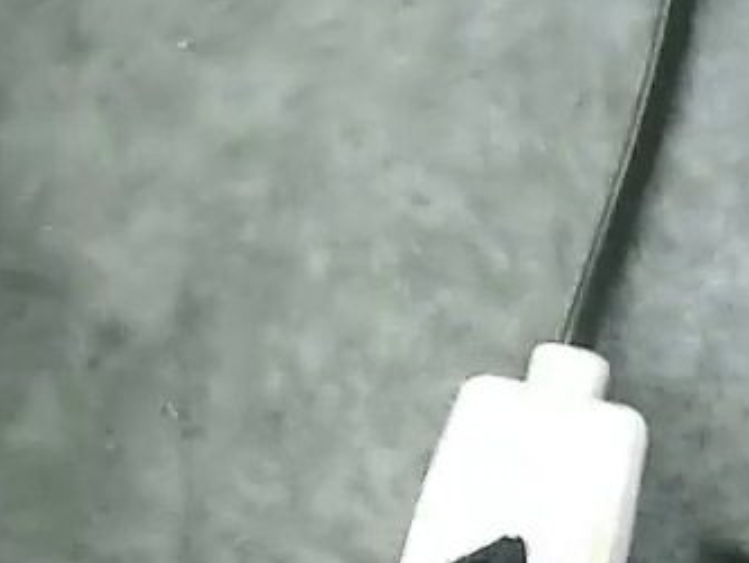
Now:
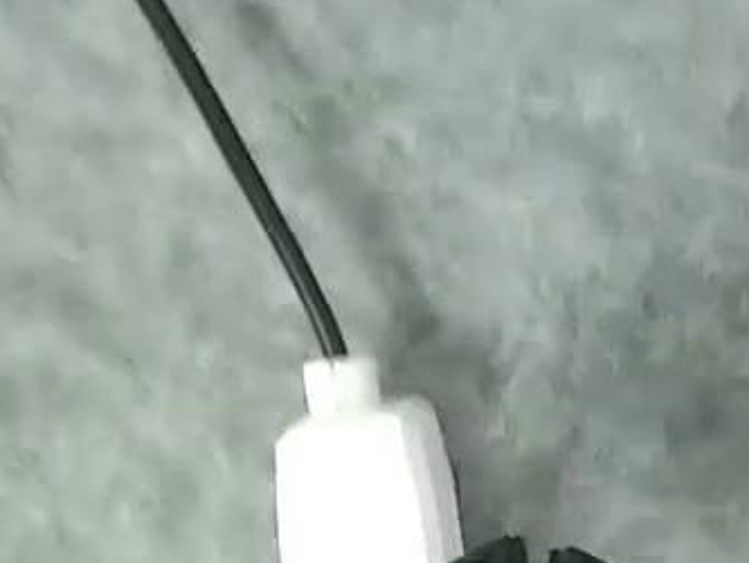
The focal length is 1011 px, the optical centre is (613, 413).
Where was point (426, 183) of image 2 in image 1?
out of view
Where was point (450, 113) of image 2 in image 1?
out of view
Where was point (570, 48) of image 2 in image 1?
out of view
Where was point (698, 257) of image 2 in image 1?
out of view
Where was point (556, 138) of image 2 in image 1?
out of view
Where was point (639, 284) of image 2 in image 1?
out of view
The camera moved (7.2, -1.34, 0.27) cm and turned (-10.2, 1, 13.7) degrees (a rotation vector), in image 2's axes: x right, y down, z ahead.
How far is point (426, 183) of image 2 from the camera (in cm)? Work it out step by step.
Match in image 1: out of view, so can't triangulate
Estimated depth ≈ 15.3 cm
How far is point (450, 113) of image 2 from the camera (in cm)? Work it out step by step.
Match in image 1: out of view, so can't triangulate
Estimated depth ≈ 15.2 cm
